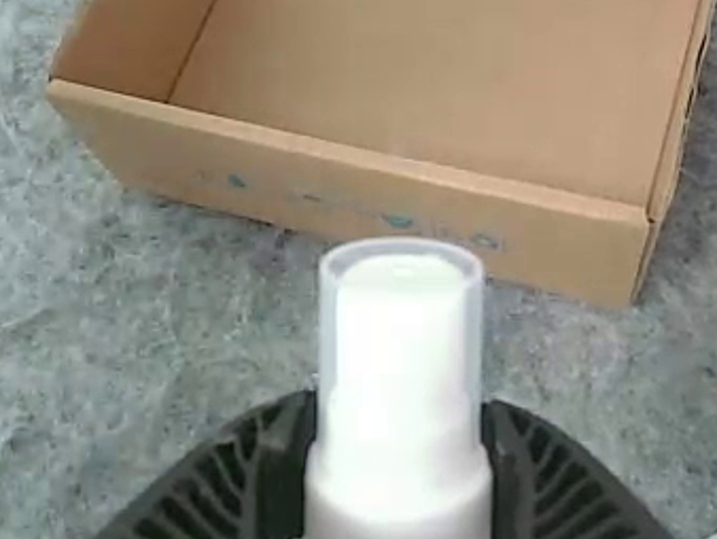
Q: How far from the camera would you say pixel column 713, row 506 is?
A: I'd estimate 28.4 centimeters.
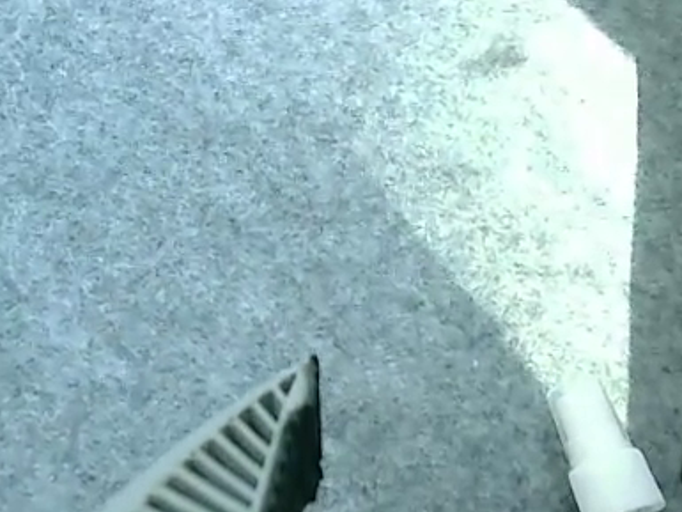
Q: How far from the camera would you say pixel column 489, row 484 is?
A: I'd estimate 20.6 centimeters.
